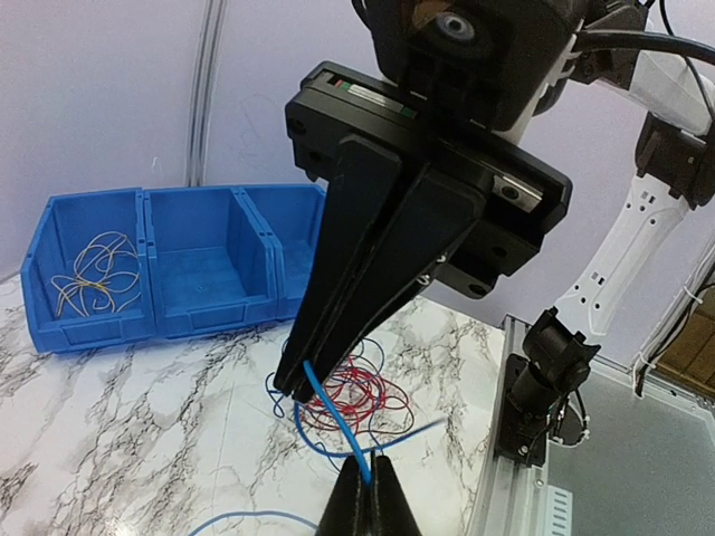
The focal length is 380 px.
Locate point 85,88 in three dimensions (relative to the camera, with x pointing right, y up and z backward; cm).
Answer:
(-45.2, 30.2, -44.3)

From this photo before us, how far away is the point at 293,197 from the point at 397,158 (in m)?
0.554

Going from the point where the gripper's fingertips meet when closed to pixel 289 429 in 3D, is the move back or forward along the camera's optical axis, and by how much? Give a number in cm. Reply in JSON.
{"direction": "forward", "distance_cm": 27.5}

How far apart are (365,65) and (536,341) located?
1.635 feet

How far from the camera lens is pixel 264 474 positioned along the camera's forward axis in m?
0.316

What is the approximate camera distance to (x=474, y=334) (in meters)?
0.580

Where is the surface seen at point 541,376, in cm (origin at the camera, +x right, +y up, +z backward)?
(22.1, -12.6, -42.5)

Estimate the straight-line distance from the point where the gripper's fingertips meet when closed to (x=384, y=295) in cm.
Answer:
4.9

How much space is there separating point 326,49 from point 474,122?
60.6 cm

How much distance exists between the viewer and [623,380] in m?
0.563

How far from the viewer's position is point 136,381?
0.358m

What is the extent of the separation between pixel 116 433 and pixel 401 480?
29.2 centimetres

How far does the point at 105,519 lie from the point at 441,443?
1.162 ft

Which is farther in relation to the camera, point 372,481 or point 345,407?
point 345,407

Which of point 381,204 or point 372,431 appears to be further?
point 372,431

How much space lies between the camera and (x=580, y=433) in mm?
442

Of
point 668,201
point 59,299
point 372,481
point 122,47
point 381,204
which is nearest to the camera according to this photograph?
point 372,481

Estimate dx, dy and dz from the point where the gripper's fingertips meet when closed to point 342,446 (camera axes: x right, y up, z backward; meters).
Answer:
(-0.024, -0.124, -0.272)

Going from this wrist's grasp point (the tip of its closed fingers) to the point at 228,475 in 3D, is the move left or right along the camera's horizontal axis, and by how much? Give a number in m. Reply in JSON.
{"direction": "left", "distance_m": 0.128}

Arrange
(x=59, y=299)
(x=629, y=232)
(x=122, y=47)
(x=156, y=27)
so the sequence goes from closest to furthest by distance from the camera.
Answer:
(x=629, y=232)
(x=59, y=299)
(x=122, y=47)
(x=156, y=27)

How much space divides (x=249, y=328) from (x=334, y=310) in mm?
401

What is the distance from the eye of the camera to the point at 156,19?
1.636ft

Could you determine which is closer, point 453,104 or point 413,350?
point 453,104

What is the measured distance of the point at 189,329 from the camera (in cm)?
40.8

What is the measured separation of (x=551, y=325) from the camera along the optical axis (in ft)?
1.304

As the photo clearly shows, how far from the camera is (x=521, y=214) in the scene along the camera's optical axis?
0.119 m

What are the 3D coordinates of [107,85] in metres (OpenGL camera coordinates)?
(-0.435, 0.322, -0.481)
